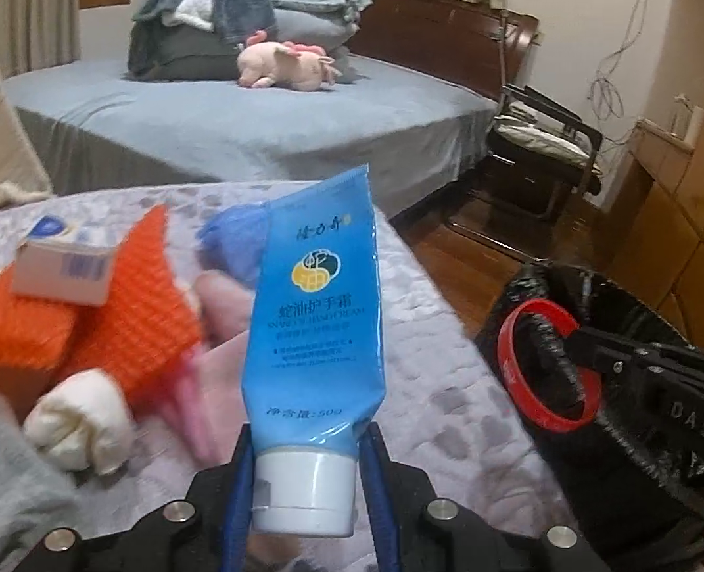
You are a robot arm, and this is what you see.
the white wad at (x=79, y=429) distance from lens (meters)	0.136
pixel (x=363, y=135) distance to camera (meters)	0.916
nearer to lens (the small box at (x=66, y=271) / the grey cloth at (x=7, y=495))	grey cloth
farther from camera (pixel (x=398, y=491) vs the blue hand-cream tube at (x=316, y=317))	blue hand-cream tube at (x=316, y=317)
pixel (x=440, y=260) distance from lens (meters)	1.398
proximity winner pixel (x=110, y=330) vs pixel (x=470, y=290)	pixel (x=110, y=330)
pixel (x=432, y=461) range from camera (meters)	0.214
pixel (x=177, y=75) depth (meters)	1.216
